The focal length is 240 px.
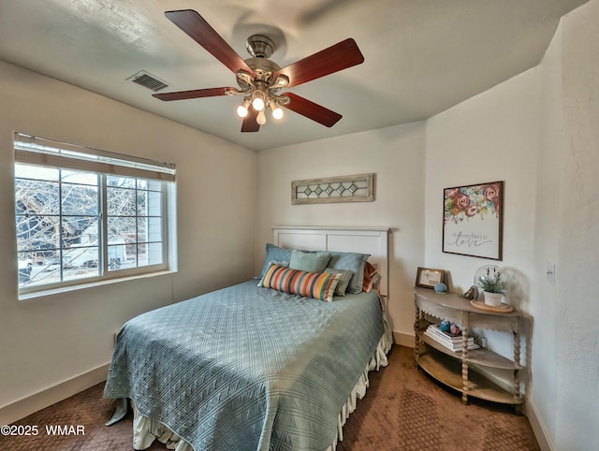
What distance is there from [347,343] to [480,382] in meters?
1.22

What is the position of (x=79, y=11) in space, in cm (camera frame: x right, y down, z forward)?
(-112, -109, 124)

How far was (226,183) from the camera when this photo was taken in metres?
3.20

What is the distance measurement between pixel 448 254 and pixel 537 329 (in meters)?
0.83

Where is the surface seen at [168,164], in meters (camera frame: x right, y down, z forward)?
(-1.37, -0.64, 2.54)

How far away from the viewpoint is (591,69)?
47.8 inches

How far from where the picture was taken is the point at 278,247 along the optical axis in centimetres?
319

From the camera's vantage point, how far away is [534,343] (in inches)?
64.2

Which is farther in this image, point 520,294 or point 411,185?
point 411,185

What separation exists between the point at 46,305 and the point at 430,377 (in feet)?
10.3

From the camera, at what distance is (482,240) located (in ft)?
6.59

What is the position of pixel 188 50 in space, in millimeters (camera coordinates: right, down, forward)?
(-684, -1082, 1500)

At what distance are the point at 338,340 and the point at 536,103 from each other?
210cm

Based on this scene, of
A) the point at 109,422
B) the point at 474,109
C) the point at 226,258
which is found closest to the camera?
the point at 109,422

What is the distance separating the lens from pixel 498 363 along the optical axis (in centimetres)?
176

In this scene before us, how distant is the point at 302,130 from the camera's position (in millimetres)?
2848

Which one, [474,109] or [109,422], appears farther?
[474,109]

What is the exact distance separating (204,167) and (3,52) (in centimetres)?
161

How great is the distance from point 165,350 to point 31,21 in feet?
6.36

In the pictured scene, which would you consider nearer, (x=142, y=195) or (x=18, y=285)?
(x=18, y=285)

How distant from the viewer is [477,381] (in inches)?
77.4

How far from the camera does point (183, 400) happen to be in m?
1.31

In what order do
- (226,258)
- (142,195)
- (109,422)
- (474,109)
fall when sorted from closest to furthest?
(109,422) < (474,109) < (142,195) < (226,258)
